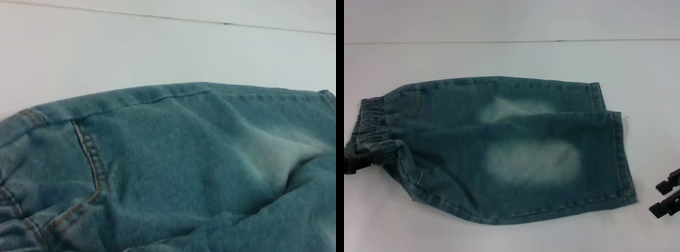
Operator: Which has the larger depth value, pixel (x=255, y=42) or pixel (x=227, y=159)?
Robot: Pixel (x=255, y=42) is further.
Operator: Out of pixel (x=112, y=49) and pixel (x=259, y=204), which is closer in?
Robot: Pixel (x=259, y=204) is the nearer one.
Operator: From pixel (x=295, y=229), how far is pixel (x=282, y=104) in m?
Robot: I get 0.208 m.
